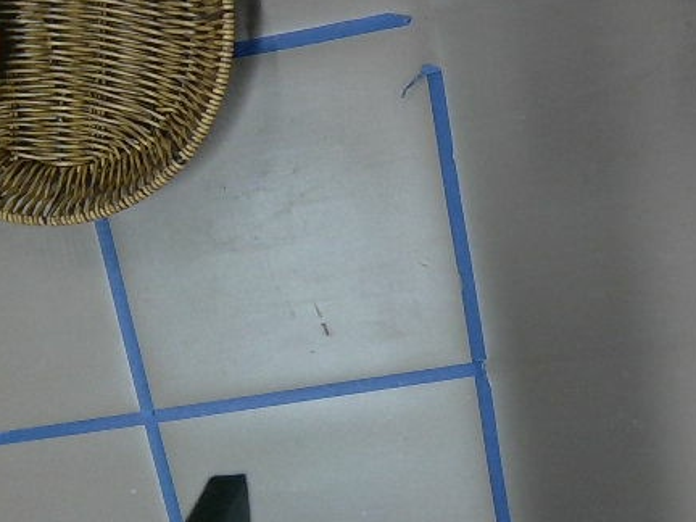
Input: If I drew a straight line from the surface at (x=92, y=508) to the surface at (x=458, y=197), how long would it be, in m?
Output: 0.350
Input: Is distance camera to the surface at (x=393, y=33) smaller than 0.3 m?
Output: no
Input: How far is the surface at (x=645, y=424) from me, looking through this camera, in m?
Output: 0.501
